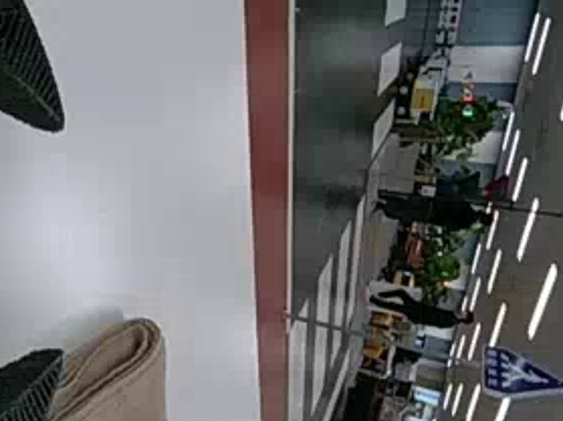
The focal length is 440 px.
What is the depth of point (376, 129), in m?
6.417
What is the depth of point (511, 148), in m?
10.161
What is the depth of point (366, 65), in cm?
497.2
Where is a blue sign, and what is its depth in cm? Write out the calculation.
Pixel: (517, 379)
Endpoints: (483, 372), (547, 372)
Apparent size = 547 − 483 = 64 px
Physical size ≈ 44.3 cm
Distance = focal length × physical size ÷ apparent size = 440 × 44.3 ÷ 64 = 304.6 cm
